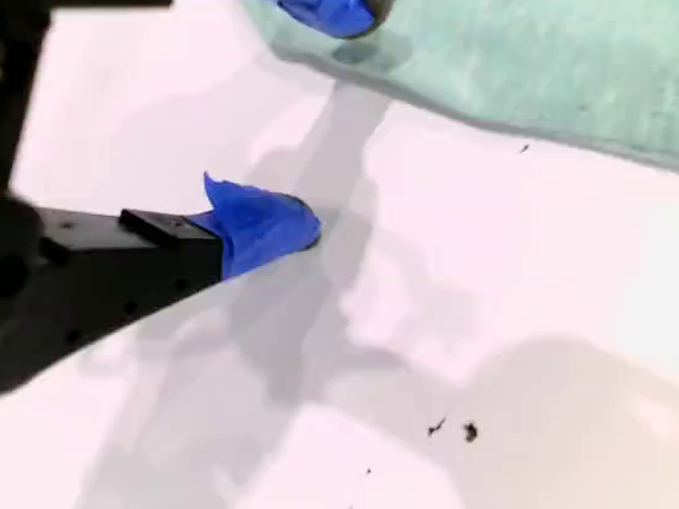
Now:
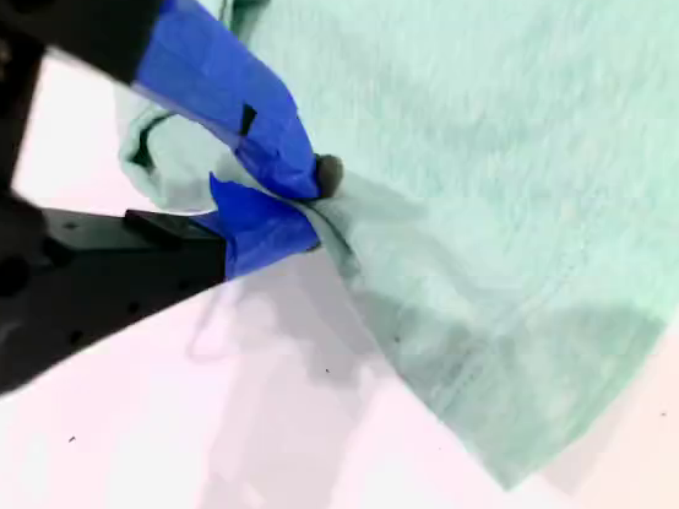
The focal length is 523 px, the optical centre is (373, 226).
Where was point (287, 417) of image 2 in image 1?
[221, 358]
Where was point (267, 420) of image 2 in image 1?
[195, 359]
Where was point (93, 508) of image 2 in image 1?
out of view
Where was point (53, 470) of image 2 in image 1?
out of view
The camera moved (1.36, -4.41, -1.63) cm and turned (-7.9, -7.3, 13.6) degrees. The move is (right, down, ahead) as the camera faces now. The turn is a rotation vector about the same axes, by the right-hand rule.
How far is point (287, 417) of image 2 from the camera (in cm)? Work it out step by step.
Same point in image 1: (221, 358)
Lens distortion: too large to triangulate
Depth by eye ≈ 18.1 cm
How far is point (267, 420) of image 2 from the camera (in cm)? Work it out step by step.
Same point in image 1: (195, 359)
Lens distortion: too large to triangulate
Depth by eye ≈ 18.6 cm
